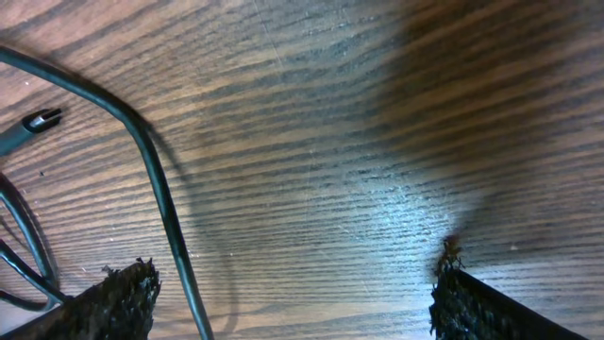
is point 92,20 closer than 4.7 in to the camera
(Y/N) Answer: Y
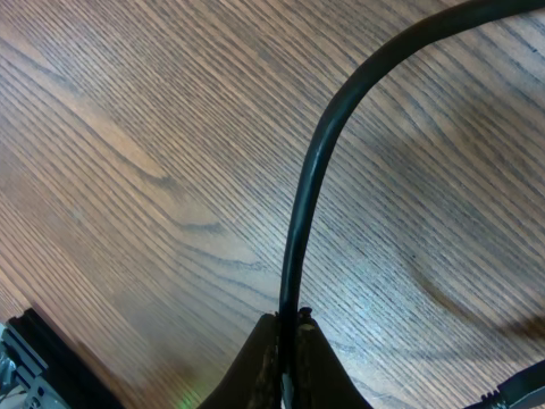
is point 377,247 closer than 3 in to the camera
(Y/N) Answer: N
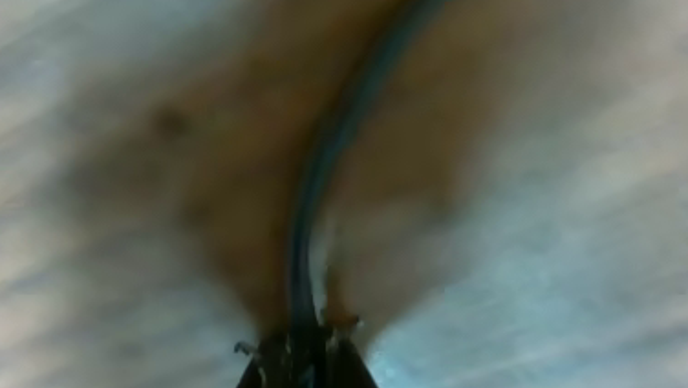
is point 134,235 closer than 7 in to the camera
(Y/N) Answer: Y
